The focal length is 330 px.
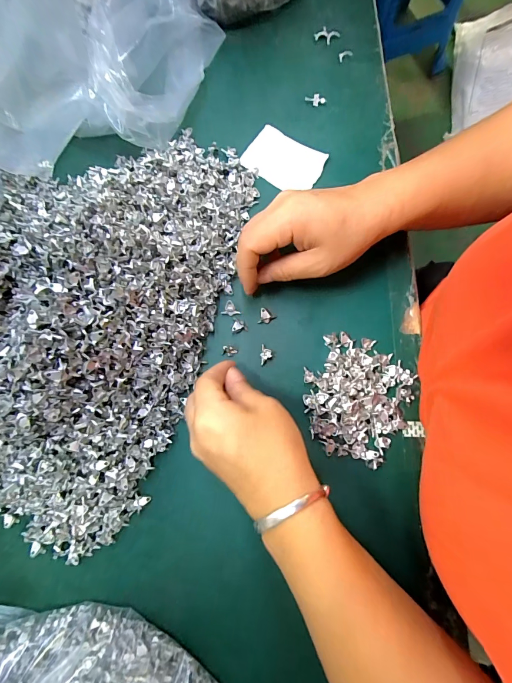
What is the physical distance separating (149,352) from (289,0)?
0.413 m

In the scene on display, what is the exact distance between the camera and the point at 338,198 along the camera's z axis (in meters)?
0.237

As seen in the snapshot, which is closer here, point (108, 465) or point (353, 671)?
point (353, 671)

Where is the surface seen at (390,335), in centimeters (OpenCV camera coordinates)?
(11.9, -0.5, 29.0)

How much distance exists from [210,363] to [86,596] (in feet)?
0.686

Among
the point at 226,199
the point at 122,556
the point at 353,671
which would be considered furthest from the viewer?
the point at 226,199

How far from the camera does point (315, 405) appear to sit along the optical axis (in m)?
0.274

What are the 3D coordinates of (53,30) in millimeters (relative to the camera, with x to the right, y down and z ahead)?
(-197, -301, 317)

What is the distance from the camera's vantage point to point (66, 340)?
0.230 meters

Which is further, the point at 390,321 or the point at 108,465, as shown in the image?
the point at 390,321

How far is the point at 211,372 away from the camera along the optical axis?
0.255m

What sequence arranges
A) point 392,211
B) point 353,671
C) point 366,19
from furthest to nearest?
point 366,19 > point 392,211 > point 353,671

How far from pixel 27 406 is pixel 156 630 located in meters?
0.195

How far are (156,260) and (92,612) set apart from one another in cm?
27.8

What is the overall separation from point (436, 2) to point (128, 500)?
1.709m

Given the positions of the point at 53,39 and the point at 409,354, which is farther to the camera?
the point at 53,39

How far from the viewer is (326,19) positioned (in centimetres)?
35.3

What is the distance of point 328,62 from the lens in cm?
35.1

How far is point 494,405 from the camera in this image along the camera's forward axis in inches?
6.46

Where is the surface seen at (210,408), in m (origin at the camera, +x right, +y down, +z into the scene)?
(-0.029, 0.043, 0.212)

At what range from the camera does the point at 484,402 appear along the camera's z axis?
16.9cm

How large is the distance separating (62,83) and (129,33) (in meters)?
0.094

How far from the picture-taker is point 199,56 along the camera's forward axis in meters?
0.344
